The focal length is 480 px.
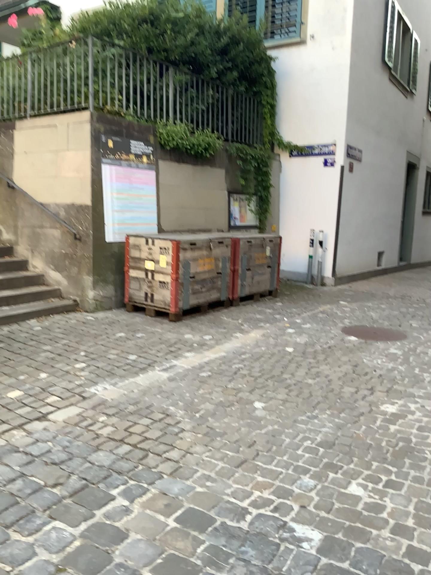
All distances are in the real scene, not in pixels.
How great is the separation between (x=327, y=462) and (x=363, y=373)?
4.93 ft

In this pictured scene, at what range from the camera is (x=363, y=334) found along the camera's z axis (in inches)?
192

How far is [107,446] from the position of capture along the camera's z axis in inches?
101

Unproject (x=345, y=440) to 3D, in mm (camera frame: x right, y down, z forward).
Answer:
(723, 877, 2633)

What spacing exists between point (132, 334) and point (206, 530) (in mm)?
3005

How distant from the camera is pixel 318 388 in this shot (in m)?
3.42

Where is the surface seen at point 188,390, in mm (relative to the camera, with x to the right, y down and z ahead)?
(-184, 773, 3369)

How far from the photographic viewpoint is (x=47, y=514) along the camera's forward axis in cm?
199

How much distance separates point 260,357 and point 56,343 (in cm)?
183

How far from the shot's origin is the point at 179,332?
4965mm

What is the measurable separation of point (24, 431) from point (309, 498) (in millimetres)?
1636

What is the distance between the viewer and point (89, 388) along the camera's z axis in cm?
337

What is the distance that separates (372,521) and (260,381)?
1674 millimetres

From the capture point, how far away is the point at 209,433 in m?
2.71

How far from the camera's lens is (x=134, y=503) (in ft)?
6.77

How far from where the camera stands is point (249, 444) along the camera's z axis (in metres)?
2.58

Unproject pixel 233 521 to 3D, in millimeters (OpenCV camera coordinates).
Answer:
(77, 977, 1945)
